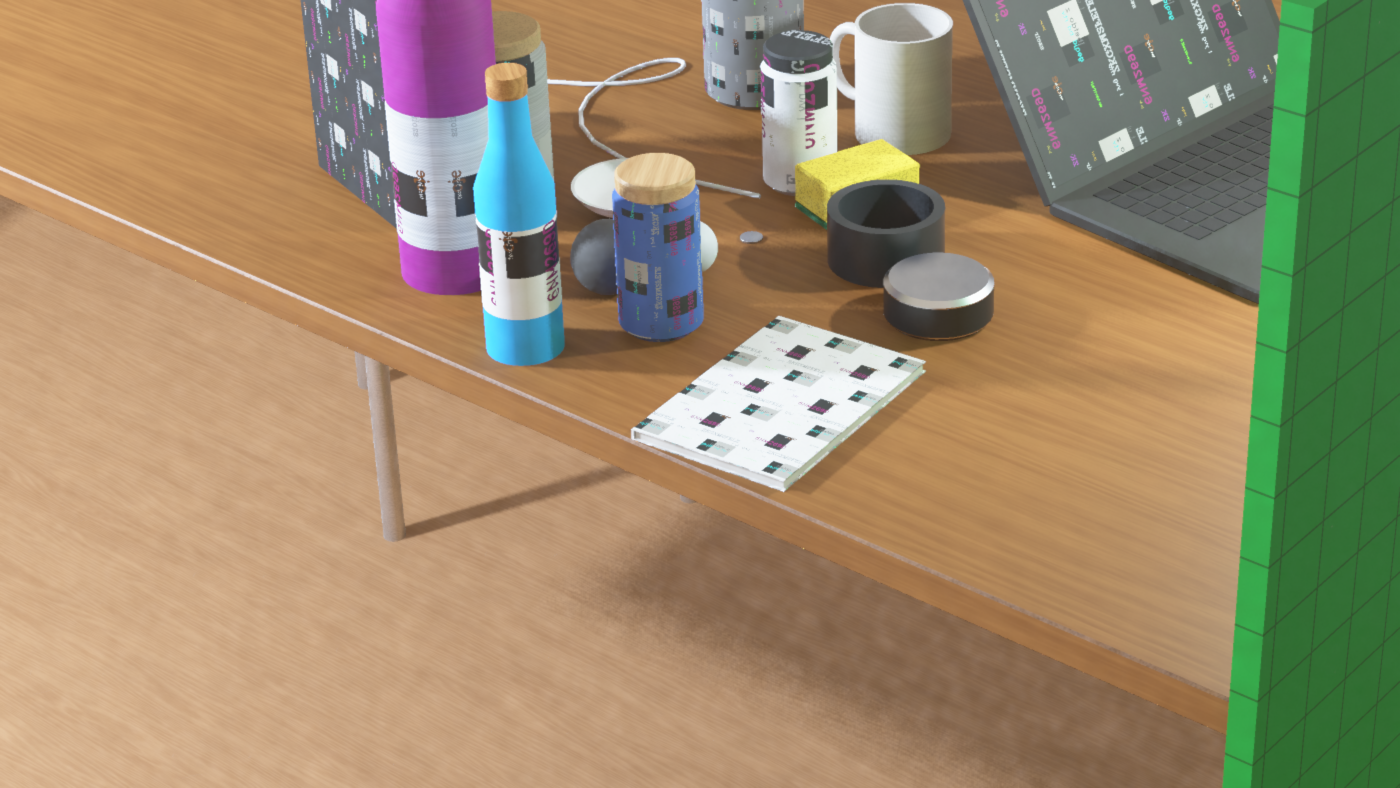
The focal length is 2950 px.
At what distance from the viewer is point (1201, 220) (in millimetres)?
2377

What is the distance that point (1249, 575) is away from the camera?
1789 mm

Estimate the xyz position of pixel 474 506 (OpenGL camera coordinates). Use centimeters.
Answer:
(-28.8, -14.4, -377.5)

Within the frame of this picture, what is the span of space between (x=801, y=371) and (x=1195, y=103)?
526 millimetres

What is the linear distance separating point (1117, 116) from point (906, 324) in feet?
1.12

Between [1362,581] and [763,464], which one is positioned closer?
[1362,581]

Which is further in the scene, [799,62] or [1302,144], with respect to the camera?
[799,62]

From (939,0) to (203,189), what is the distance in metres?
0.74

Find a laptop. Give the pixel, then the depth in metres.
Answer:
(1145, 121), 2.485 metres

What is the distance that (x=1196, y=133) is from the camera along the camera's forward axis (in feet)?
8.24

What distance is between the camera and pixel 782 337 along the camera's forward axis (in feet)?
7.37

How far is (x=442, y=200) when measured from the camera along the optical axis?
2.29 m

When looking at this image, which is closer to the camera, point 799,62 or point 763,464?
point 763,464

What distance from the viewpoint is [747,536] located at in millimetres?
3696

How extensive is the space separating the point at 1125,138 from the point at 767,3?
0.33 metres

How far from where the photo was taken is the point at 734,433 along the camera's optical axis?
2130 mm

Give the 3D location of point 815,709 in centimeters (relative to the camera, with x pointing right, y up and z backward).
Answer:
(13.3, -36.2, -338.9)

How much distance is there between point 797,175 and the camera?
2.42 meters
